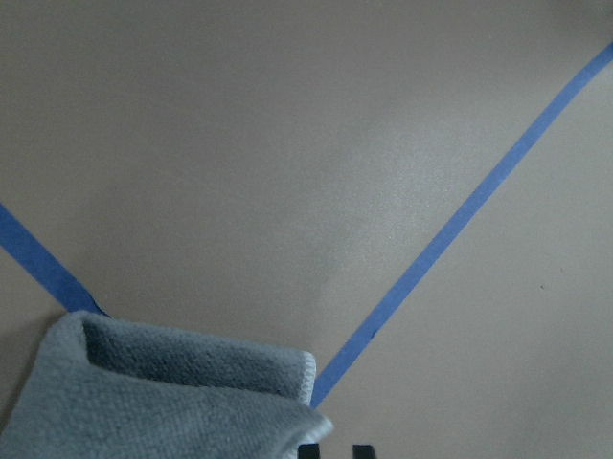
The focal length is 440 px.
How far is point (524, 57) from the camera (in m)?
0.275
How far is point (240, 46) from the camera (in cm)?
20.3
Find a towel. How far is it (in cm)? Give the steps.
Position in the image: (116, 387)
Edge pixels: (26, 385), (311, 385)
Size in the image = 311 − 26 = 285 px
True size ≈ 10.9 cm
Distance = focal length × true size ÷ size in the image = 440 × 10.9 ÷ 285 = 16.8 cm
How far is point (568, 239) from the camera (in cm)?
28.6
